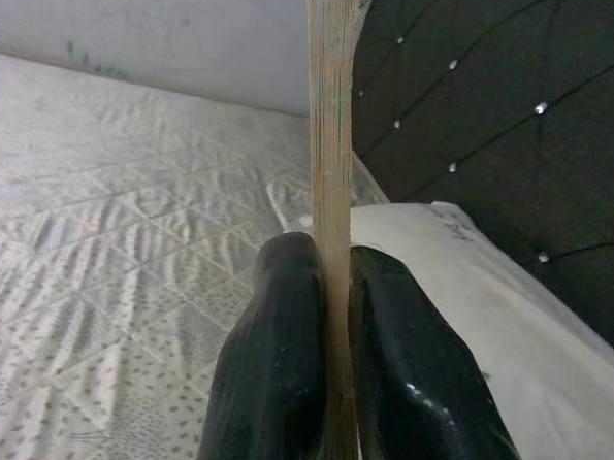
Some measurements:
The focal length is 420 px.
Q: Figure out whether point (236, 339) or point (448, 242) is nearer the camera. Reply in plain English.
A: In the comparison between point (448, 242) and point (236, 339), the closer to the camera is point (236, 339).
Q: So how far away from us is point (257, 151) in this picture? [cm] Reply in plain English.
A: Measured from the camera, point (257, 151) is 109.6 centimetres away.
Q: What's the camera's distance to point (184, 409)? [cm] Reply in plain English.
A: Point (184, 409) has a depth from the camera of 46.5 centimetres.
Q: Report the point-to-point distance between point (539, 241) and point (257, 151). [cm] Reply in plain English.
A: The distance of point (539, 241) from point (257, 151) is about 69.6 centimetres.
